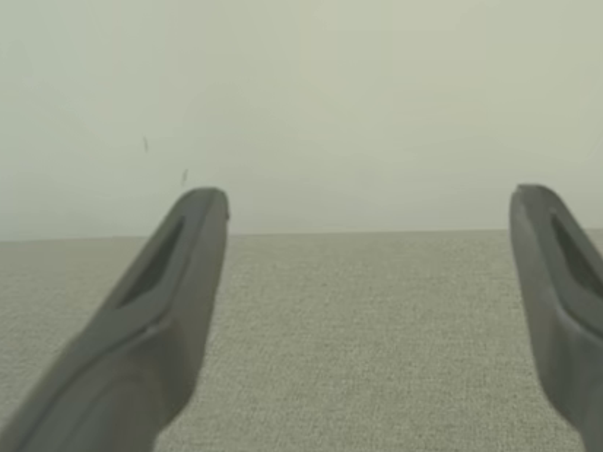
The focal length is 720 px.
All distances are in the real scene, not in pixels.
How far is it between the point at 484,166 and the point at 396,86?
10.5cm

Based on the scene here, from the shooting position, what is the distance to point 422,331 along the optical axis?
0.390 metres

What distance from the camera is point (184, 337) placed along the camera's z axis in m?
0.094

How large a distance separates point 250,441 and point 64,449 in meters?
0.269

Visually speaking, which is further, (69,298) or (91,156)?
(91,156)

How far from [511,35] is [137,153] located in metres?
0.364

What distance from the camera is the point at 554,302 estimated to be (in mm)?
87

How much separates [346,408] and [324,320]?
0.297 ft

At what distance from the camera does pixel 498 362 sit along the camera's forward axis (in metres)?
0.349

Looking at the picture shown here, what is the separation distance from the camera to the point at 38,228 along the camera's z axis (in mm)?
764

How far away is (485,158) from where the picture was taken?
0.619 m

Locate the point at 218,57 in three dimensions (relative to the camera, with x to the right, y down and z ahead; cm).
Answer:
(-7.3, -15.2, 65.4)

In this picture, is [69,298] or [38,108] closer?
[69,298]

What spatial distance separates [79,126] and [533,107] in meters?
0.424

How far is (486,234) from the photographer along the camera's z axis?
51.1 cm

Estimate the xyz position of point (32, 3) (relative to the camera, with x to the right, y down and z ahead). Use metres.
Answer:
(-0.243, -0.204, 0.681)

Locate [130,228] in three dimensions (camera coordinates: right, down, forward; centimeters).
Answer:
(-16.5, 0.1, 73.5)

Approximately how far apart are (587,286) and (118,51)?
25.25 inches

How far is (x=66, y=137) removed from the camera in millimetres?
720

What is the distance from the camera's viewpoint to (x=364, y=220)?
0.669 m
